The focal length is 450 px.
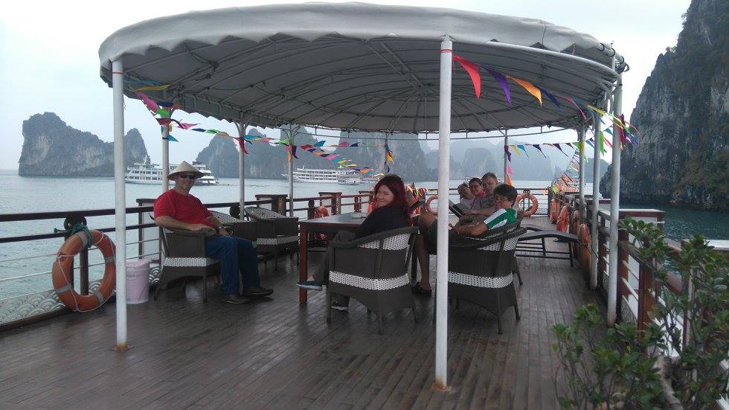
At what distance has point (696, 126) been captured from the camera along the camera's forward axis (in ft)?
170

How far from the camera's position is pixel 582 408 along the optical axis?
204 centimetres

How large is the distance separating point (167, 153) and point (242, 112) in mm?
1406

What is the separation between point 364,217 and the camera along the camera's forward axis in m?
4.73

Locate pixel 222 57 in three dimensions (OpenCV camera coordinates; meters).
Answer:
(-1.08, -1.11, 3.38)

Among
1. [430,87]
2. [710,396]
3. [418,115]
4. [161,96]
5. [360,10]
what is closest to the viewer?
[710,396]

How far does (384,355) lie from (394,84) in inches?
136

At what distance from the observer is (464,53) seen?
363 cm

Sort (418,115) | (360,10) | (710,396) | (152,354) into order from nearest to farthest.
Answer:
1. (710,396)
2. (360,10)
3. (152,354)
4. (418,115)

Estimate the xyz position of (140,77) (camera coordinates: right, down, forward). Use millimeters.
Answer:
(-1835, -1044, 3672)

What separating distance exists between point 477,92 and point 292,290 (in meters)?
2.78

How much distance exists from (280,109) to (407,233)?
10.7 feet

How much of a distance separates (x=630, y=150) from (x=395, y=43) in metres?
67.5

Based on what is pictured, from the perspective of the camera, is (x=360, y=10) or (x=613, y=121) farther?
(x=613, y=121)

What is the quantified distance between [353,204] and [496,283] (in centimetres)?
634

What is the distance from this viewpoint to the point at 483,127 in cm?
768

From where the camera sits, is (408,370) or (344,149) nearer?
(408,370)

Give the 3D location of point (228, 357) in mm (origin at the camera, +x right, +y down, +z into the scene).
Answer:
(-800, 899, 2637)

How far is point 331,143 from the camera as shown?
7762 mm

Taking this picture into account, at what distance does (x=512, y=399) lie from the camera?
2.12 m

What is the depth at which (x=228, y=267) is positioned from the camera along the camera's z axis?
152 inches

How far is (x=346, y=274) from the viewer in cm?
324

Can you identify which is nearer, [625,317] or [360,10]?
[360,10]
